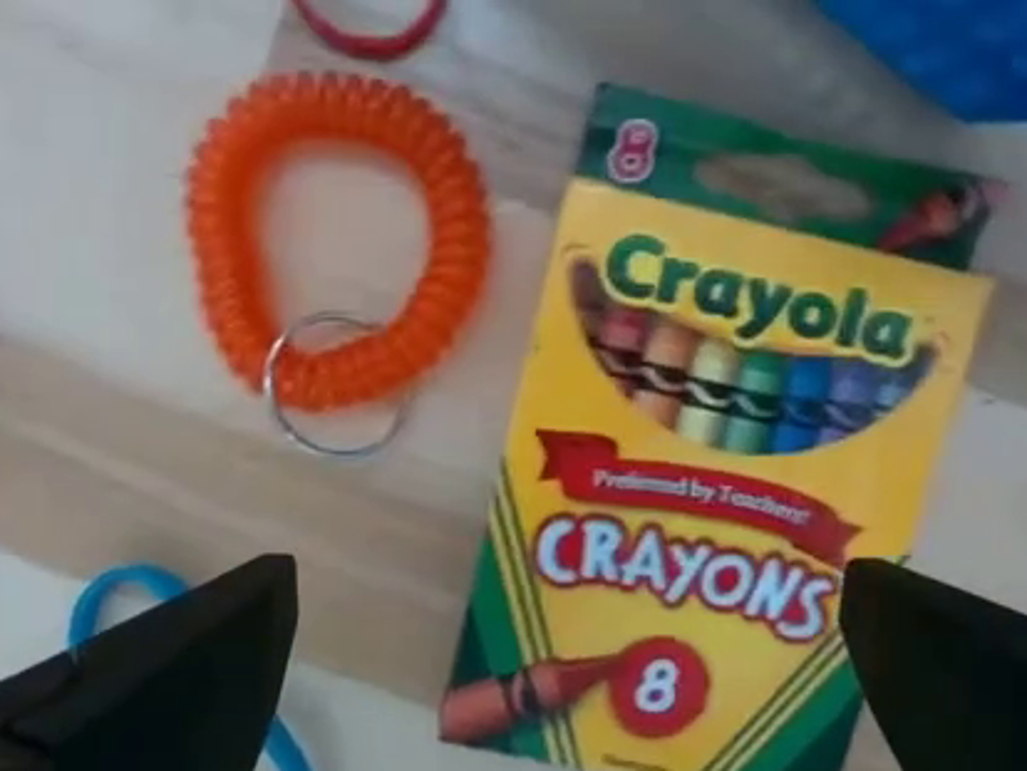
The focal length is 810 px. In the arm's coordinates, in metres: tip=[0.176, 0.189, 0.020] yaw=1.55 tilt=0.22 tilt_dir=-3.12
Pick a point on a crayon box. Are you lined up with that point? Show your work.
Crayon box: pixel (733, 459)
Spot straight below the gripper: (563, 540)
Error right in the image ≈ 0.029 m
Error up in the image ≈ 0.014 m
Image right, in the arm's axes = (cos(yaw), sin(yaw)) = (cos(1.55), sin(1.55)) = (0.021, 1.000)
Image up, in the arm's axes = (-sin(yaw), cos(yaw)) = (-1.000, 0.021)
Move = error right × image right + error up × image up = 0.029 × (0.021, 1.000) + 0.014 × (-1.000, 0.021) = (-0.013, 0.029) m
Goal = tip + move = (0.176, 0.189) + (-0.013, 0.029) = (0.163, 0.218) m
Distance to move = √((-0.013)² + 0.029²) = 0.032 m
Lined up (within 0.02 m)? 0.032 ≥ 0.02, so no
